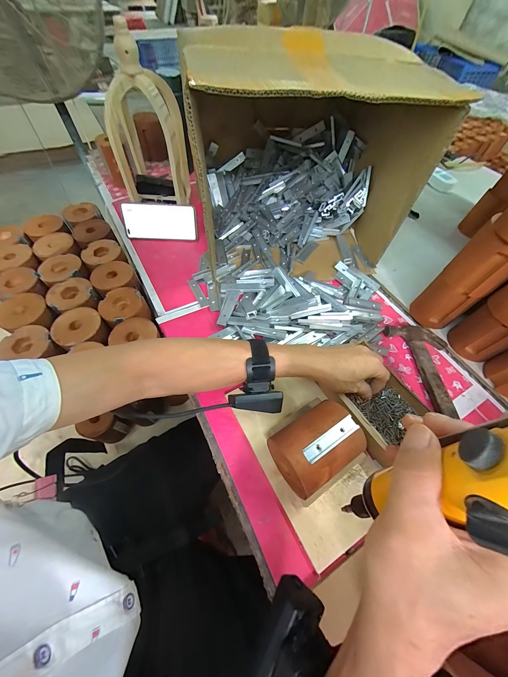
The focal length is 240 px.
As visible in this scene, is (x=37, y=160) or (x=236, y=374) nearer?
(x=236, y=374)

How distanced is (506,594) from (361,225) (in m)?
0.633

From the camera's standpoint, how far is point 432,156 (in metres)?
0.372

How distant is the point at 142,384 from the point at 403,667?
26.7cm

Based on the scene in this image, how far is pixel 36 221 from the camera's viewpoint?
0.551m

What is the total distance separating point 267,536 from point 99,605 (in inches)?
6.98

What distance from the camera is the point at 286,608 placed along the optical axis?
0.598 feet

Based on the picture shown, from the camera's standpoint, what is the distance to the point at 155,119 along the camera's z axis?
70.5cm

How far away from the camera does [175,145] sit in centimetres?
47.8

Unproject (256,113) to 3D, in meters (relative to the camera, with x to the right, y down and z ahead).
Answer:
(0.006, -0.509, 0.546)

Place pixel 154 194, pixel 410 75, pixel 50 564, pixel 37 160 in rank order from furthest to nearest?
pixel 37 160
pixel 154 194
pixel 410 75
pixel 50 564

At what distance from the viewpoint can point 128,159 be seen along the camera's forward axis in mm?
683

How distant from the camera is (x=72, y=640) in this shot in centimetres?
19.4

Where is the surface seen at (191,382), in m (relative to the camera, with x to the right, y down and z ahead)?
(-0.072, 0.051, 0.279)

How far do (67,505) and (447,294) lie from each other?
66.6cm

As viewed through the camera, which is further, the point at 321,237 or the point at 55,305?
the point at 321,237

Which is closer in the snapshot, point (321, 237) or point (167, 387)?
point (167, 387)

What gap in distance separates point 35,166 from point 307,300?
108.21 inches

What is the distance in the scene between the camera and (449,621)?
113mm

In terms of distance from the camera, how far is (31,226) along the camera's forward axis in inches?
21.41

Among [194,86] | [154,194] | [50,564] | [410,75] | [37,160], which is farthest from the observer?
[37,160]

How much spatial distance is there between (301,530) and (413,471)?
24.9 centimetres

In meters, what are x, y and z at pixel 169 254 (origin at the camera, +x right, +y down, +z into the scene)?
(-0.199, -0.198, 0.567)
